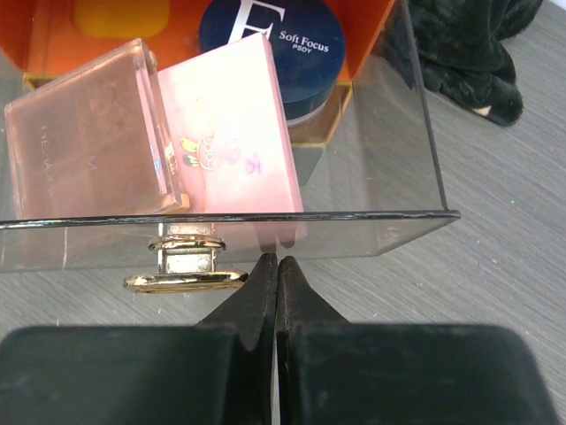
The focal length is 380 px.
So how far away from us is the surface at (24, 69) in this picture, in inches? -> Around 6.9 inches.
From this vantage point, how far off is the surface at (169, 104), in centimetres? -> Its depth is about 14.5 centimetres.
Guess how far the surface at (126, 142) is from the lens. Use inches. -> The surface at (126, 142) sits about 5.4 inches away.
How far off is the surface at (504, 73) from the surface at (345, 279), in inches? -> It's about 10.5 inches.
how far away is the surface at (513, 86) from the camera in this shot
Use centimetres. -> The surface at (513, 86) sits about 38.5 centimetres away.
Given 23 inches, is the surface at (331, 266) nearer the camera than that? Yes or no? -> yes
